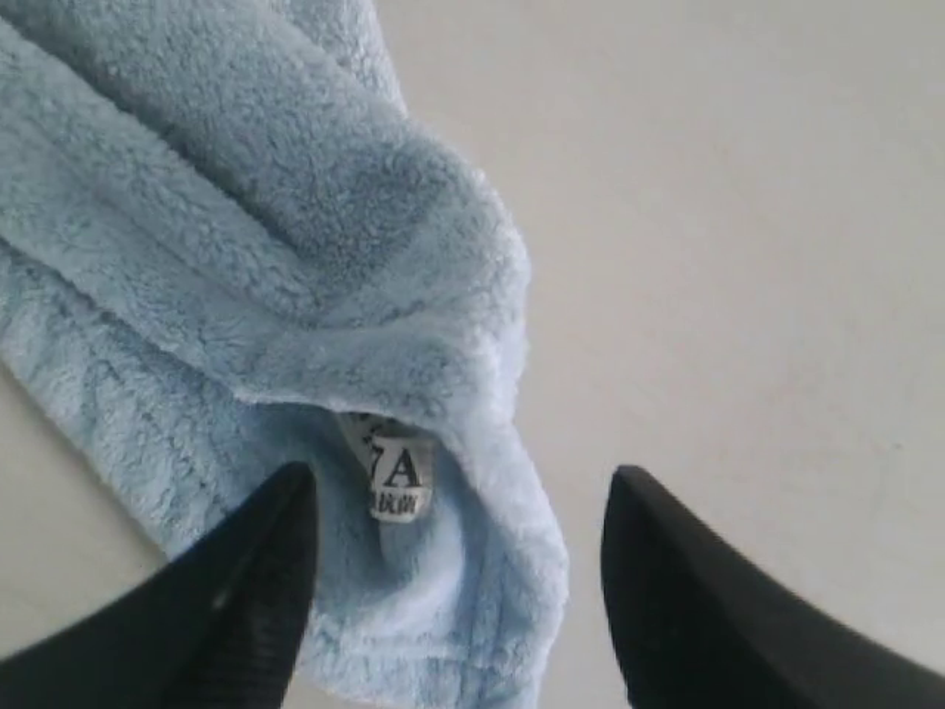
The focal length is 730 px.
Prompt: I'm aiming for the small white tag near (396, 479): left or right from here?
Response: That's left.

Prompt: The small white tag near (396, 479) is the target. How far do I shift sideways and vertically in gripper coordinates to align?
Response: Move 0.017 metres left and 0.022 metres down.

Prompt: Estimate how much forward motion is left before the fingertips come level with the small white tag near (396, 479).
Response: Close to 0.048 metres.

